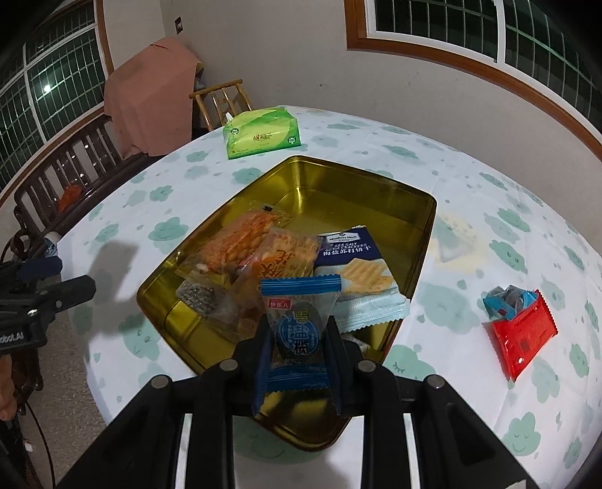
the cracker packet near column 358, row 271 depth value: 14.9 cm
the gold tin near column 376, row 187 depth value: 22.9 cm
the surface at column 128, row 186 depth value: 39.0 cm
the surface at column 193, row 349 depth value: 17.2 cm
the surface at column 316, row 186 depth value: 27.3 cm
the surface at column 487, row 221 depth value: 23.5 cm
